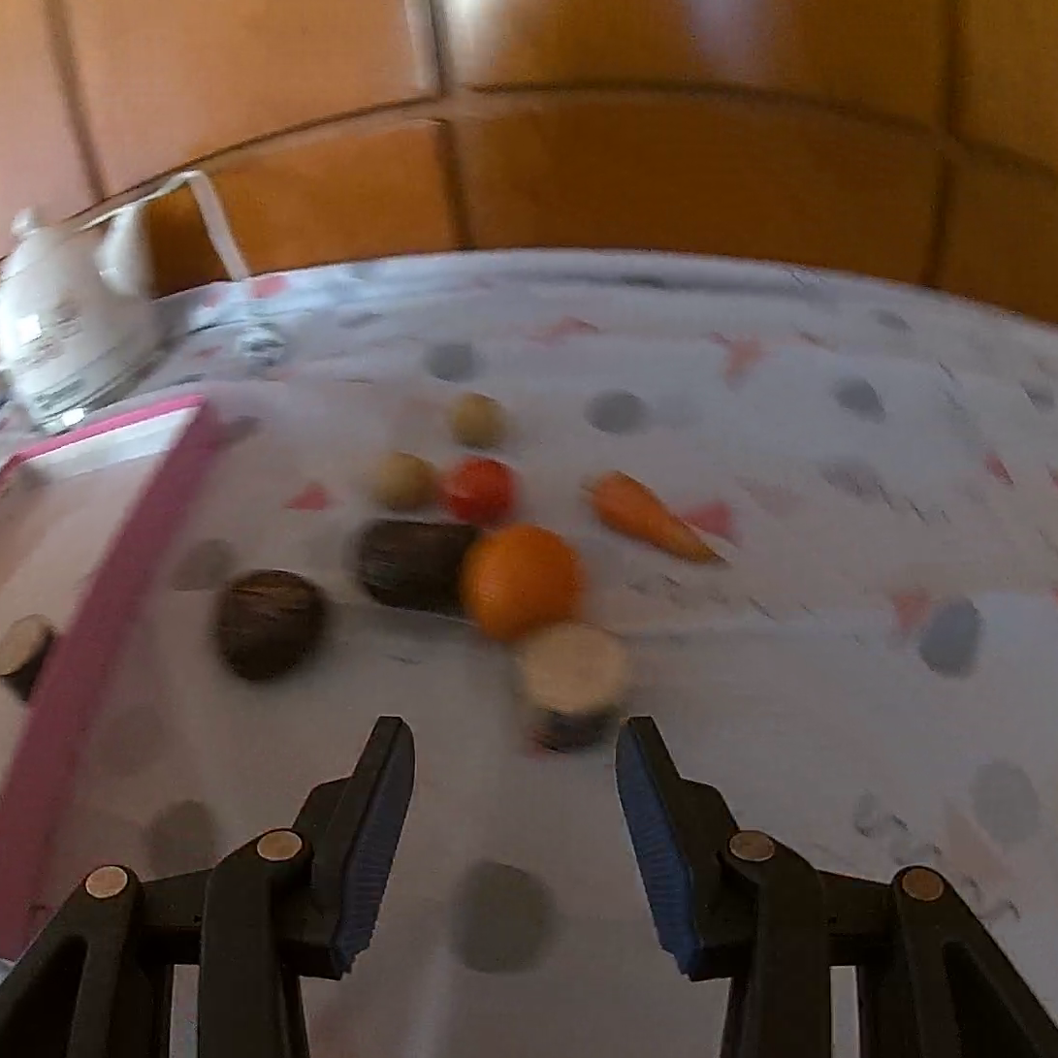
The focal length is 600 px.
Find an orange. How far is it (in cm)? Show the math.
Location: (524, 584)
Endpoints: (462, 599), (578, 560)
Span in the image = √((578 - 462)² + (599 - 560)²) = 122 px
Physical span ≈ 4.0 cm
Distance = focal length · physical span / span in the image = 600 · 4.0 / 122 = 19.7 cm
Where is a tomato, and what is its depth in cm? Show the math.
Location: (480, 488)
Endpoints: (442, 491), (514, 491)
Span in the image = 514 - 442 = 72 px
Physical span ≈ 2.9 cm
Distance = focal length · physical span / span in the image = 600 · 2.9 / 72 = 24.2 cm
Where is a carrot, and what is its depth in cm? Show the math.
Location: (625, 505)
Endpoints: (587, 484), (723, 561)
Span in the image = √((723 - 587)² + (561 - 484)²) = 156 px
Physical span ≈ 6.3 cm
Distance = focal length · physical span / span in the image = 600 · 6.3 / 156 = 24.2 cm
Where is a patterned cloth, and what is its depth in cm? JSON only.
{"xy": [992, 641], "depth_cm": 17.4}
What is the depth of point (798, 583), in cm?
21.0
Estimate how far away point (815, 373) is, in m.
0.29
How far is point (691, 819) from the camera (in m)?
0.09
